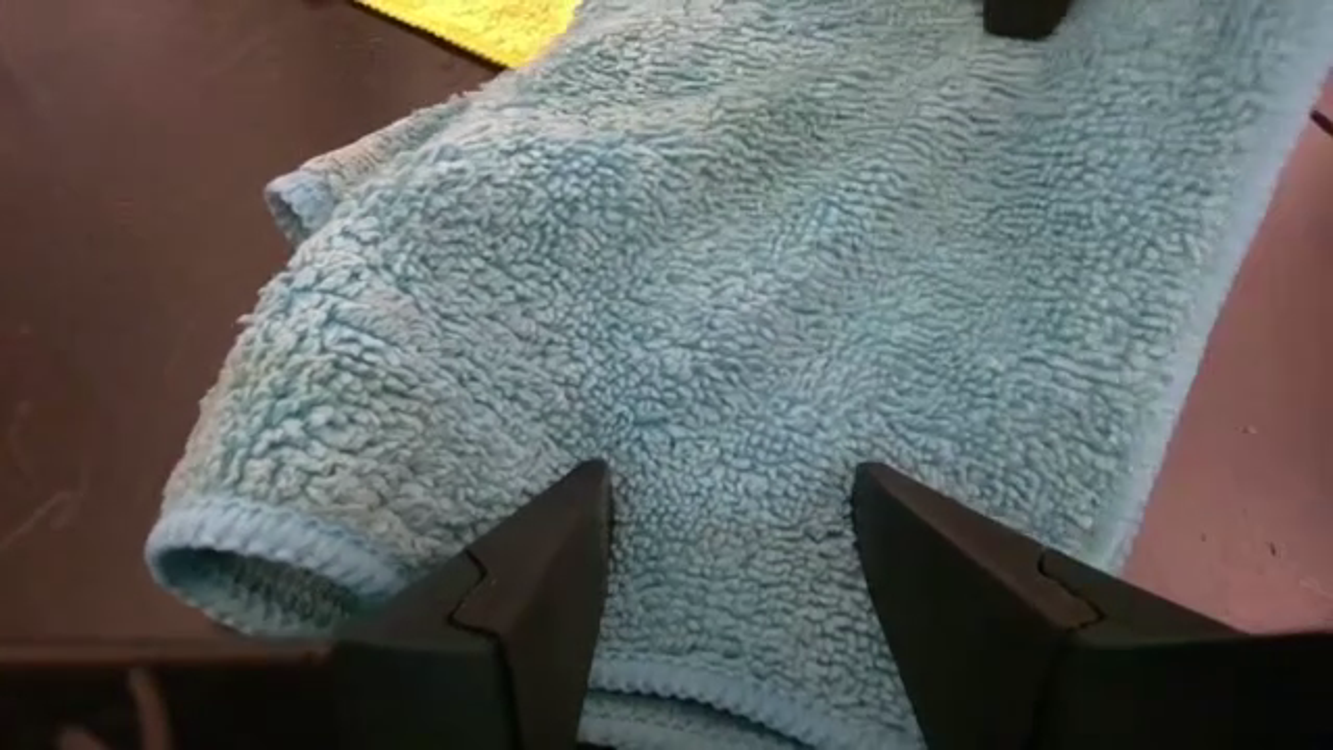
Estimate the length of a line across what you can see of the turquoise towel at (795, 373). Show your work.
Physical size ≈ 15.2 cm
Edges: (221, 373), (1190, 373)
Size in pixels = 1190 - 221 = 969 px
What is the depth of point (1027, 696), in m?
0.063
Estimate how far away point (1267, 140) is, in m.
0.117
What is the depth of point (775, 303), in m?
0.120
